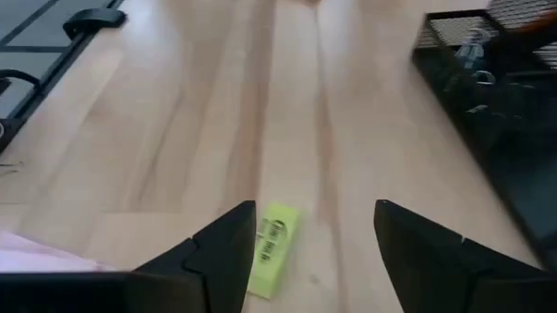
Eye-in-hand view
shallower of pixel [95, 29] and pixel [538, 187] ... Pixel [538, 187].
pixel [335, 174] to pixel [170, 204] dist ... 10 cm.
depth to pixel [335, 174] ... 19 cm.
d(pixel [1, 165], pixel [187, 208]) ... 14 cm.
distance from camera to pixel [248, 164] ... 20 cm.
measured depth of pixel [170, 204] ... 18 cm.
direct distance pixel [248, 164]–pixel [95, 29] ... 25 cm.
